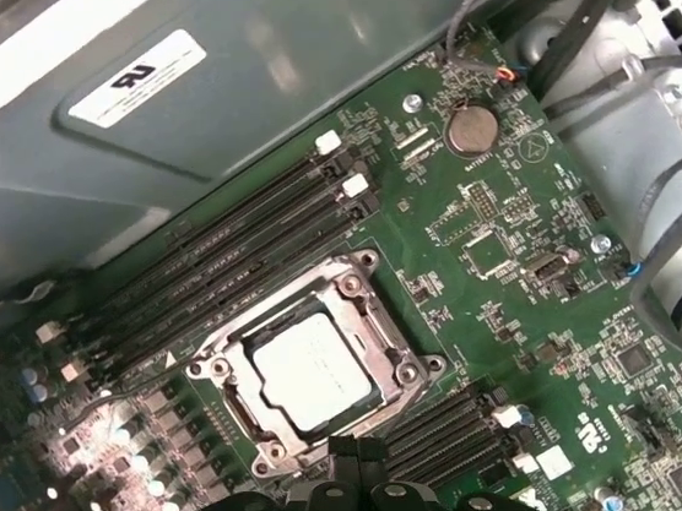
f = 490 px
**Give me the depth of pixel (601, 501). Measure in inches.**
8.6 in

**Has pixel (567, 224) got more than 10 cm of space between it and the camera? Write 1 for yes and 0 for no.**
1

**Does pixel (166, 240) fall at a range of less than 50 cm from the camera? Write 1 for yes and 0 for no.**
1

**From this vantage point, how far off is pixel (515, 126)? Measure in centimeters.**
21.4 cm

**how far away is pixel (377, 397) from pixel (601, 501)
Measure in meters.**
0.114 m

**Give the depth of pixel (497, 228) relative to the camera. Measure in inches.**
8.5 in

